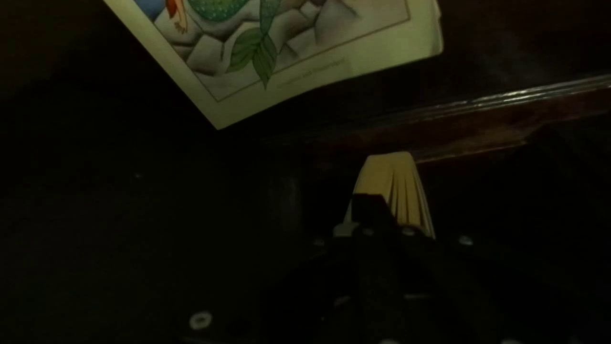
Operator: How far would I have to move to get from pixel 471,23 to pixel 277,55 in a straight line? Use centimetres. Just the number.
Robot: 10
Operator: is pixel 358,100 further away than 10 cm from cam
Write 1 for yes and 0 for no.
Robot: 1
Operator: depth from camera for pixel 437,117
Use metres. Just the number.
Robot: 0.21
